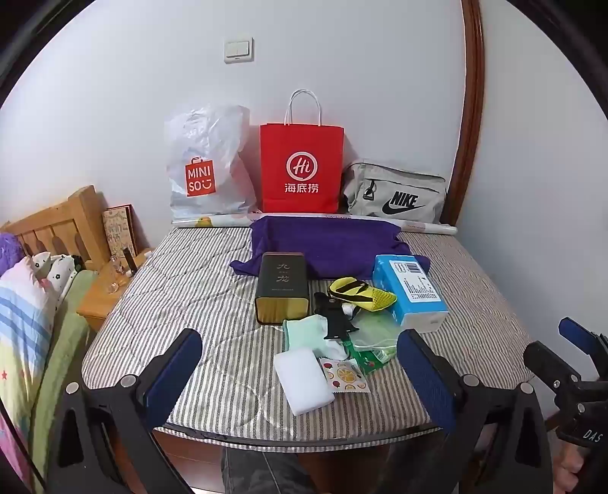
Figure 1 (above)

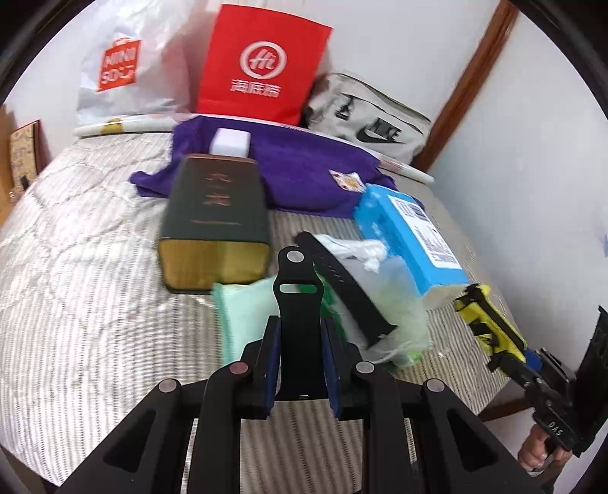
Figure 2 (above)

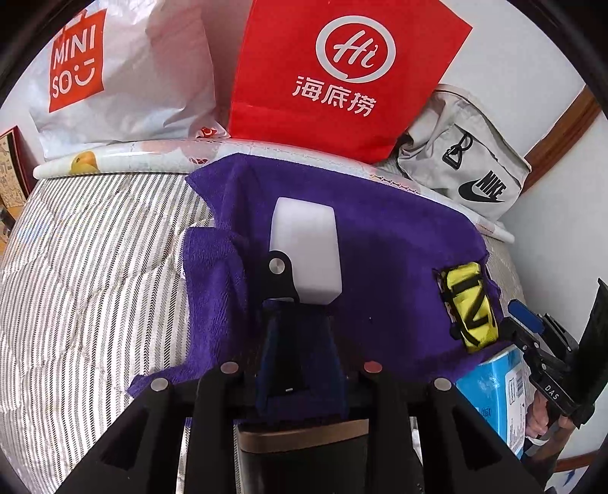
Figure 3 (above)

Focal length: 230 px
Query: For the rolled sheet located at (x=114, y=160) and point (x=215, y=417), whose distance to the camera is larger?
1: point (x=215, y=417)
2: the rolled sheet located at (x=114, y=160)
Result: 2
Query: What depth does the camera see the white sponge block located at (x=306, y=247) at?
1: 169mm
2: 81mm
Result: 1
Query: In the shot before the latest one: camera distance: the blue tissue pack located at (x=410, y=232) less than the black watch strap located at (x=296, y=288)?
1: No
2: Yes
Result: 1
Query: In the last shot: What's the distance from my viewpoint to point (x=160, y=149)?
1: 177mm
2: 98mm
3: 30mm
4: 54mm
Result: 1
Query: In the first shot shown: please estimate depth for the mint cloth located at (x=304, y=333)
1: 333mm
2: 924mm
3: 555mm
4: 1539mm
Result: 1
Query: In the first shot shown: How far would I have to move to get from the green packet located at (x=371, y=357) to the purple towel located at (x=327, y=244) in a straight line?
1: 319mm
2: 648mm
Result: 1
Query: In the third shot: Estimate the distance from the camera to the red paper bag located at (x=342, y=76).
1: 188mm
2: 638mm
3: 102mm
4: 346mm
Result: 1
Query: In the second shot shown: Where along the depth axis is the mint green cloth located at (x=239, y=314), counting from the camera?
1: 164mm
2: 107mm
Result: 1
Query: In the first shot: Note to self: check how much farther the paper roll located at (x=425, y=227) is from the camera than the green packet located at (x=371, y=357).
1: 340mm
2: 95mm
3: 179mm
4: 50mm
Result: 1
